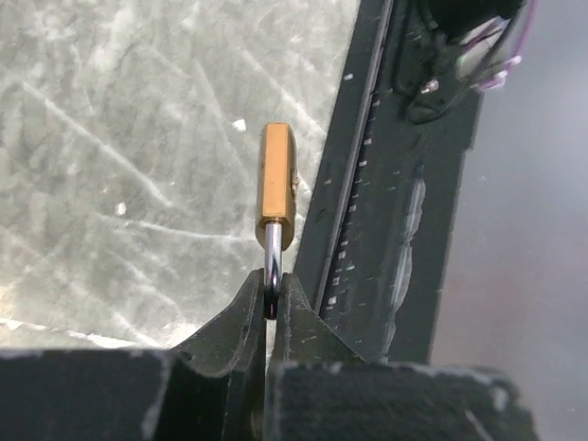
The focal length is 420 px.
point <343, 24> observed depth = 0.366 m
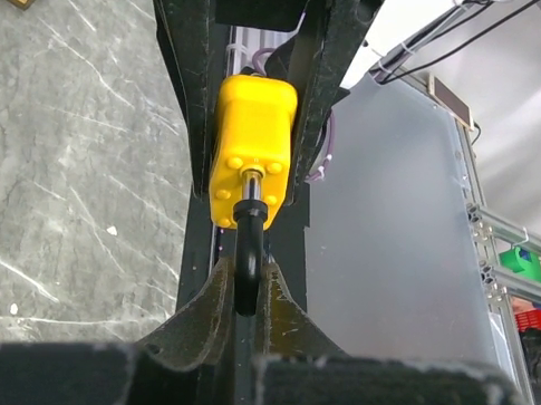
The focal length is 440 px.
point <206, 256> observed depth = 0.462 m
